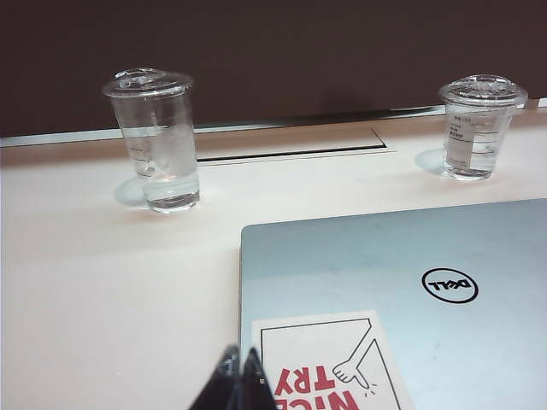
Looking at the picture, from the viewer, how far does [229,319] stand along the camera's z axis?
311mm

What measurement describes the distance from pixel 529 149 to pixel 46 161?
2.457 ft

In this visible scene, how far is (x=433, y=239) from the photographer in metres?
0.35

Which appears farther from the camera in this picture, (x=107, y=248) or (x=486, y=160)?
(x=486, y=160)

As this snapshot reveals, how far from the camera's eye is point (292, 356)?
25.4 cm

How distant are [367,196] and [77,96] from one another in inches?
20.53

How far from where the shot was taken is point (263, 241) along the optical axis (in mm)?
368

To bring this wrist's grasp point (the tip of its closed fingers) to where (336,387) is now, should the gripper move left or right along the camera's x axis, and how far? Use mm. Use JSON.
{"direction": "right", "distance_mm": 43}

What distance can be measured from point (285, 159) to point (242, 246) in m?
0.26

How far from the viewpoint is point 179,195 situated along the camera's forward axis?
0.46 meters

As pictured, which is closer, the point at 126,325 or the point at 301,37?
the point at 126,325

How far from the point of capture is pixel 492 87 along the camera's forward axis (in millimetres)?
466

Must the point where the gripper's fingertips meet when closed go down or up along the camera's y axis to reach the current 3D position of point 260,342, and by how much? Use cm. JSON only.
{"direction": "down", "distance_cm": 5.6}

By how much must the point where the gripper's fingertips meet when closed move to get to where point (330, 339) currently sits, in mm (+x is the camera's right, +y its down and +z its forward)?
(43, 53, 170)

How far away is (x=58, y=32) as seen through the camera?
61.2 centimetres

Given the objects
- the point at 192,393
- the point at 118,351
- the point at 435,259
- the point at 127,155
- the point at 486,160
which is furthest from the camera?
the point at 127,155

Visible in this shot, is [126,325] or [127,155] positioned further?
[127,155]

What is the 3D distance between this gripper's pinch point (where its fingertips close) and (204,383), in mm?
192

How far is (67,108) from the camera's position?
674 mm

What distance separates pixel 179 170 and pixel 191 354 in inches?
8.89

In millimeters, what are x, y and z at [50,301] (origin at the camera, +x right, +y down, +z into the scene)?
(-203, 84, 344)

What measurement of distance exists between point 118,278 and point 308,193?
24.0 centimetres

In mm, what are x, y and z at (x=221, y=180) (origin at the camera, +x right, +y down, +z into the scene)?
(-82, -35, 538)

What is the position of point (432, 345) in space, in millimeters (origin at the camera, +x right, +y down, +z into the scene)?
(99, 91, 255)

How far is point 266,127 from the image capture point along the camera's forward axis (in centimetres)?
71.8

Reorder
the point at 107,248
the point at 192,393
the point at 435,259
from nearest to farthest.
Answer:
1. the point at 192,393
2. the point at 435,259
3. the point at 107,248

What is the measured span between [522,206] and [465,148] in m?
0.11
